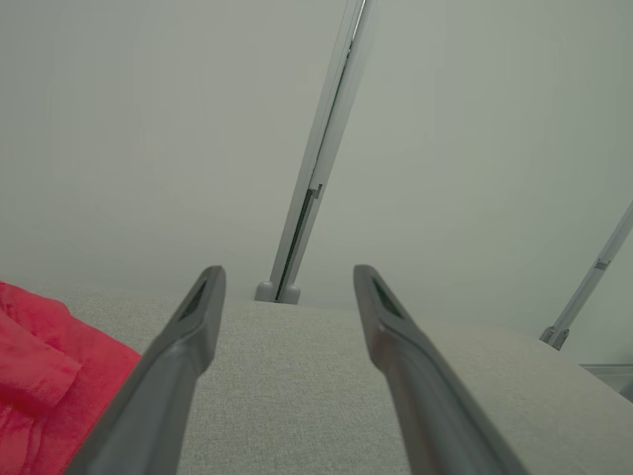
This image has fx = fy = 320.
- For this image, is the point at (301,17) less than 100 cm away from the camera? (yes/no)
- Yes.
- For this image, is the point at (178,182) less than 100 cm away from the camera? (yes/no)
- Yes.
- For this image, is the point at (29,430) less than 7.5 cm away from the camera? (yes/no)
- No.
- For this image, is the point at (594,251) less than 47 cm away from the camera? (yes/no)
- No.
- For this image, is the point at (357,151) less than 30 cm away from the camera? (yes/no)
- No.
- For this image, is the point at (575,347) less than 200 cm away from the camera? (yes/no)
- Yes.
